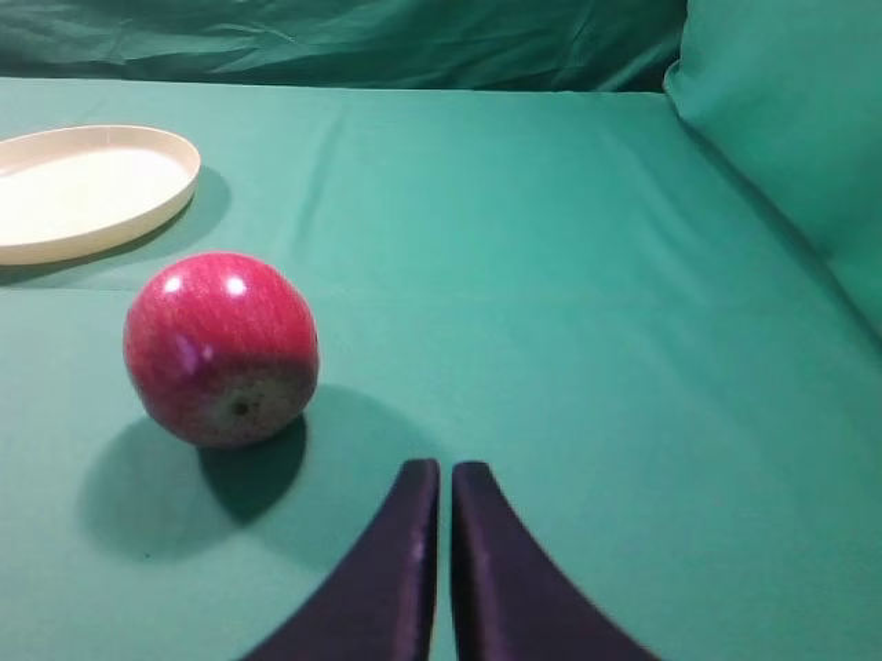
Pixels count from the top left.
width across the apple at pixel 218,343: 7.4 cm
